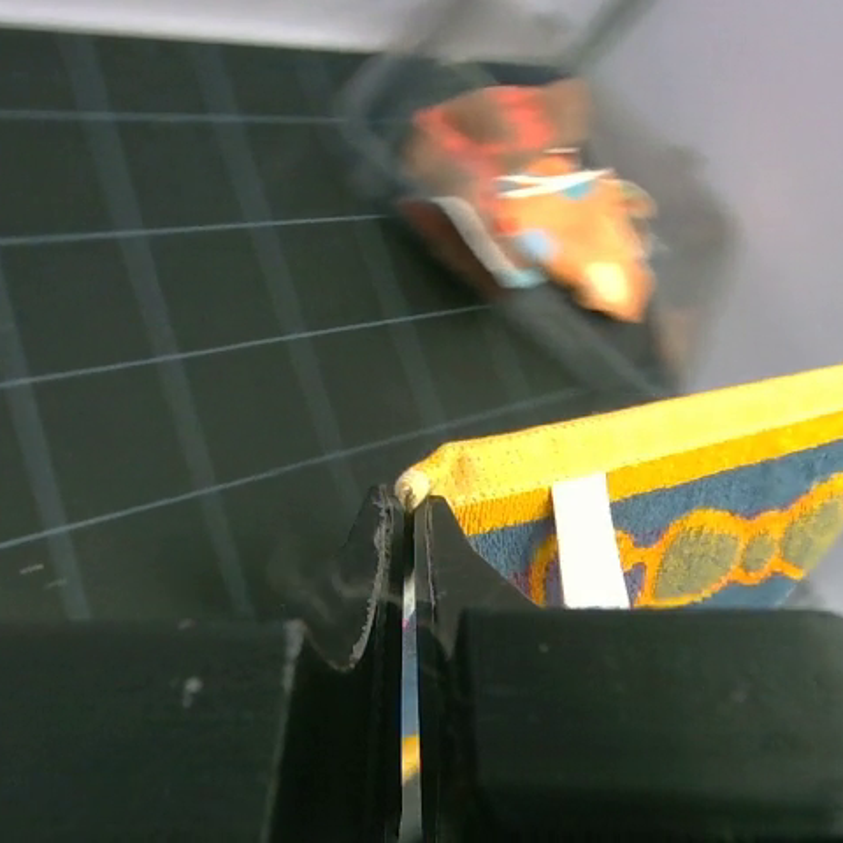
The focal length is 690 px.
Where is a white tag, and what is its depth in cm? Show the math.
Pixel: (592, 580)
Endpoints: (560, 550), (615, 540)
Size in pixels = √((615 - 560)² + (550 - 540)²) = 56 px
Actual size ≈ 1.4 cm
Distance from the camera = focal length × actual size / size in pixels = 690 × 1.4 / 56 = 17.2 cm
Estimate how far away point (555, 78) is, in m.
0.824
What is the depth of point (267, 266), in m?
0.593
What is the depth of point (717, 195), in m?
0.803
